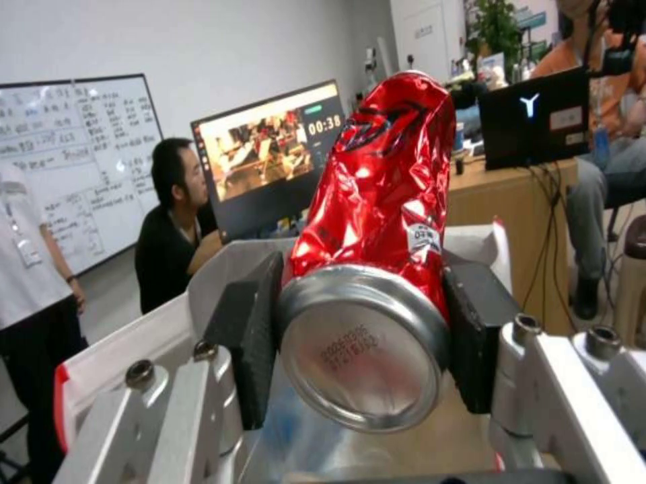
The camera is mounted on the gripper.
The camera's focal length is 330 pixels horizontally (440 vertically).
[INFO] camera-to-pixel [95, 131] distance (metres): 2.20
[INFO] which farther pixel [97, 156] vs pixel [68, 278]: pixel [97, 156]
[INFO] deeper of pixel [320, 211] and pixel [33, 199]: pixel [33, 199]
